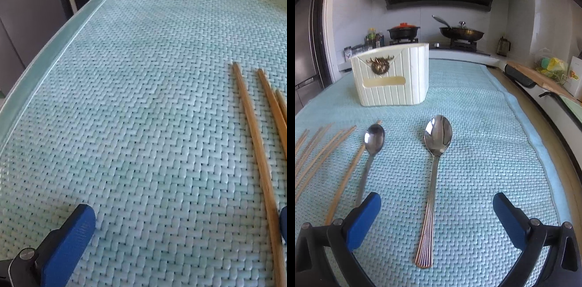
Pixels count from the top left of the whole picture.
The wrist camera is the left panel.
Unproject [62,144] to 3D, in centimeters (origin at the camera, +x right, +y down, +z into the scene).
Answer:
(-5.8, 0.1, 15.0)

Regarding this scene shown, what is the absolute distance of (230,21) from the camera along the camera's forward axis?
20.6 cm

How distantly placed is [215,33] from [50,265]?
227mm

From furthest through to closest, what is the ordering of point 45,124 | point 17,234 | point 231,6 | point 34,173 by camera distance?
point 231,6
point 45,124
point 34,173
point 17,234

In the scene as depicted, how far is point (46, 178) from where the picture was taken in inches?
5.38

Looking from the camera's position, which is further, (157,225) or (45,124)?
(45,124)

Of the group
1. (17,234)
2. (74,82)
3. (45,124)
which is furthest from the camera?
(74,82)

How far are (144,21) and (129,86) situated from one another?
113mm

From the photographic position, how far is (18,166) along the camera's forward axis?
0.15m

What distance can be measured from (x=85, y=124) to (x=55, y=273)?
0.348 ft

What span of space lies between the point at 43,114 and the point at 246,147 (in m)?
0.16

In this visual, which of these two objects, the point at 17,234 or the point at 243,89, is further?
the point at 243,89

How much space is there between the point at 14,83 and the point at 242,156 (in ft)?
4.72

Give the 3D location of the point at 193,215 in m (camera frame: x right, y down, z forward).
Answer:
(0.025, 0.038, 0.109)

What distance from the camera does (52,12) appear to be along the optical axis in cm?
72.1

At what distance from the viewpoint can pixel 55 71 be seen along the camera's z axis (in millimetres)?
201

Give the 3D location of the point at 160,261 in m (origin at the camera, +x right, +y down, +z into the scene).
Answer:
(0.006, 0.059, 0.100)

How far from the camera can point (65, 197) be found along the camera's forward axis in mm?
128

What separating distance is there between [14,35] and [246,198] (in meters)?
1.18

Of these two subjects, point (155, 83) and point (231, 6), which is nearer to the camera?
point (155, 83)

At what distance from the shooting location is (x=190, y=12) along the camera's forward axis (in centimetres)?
22.5

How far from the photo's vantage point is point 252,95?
0.475 ft

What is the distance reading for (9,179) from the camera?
0.14m
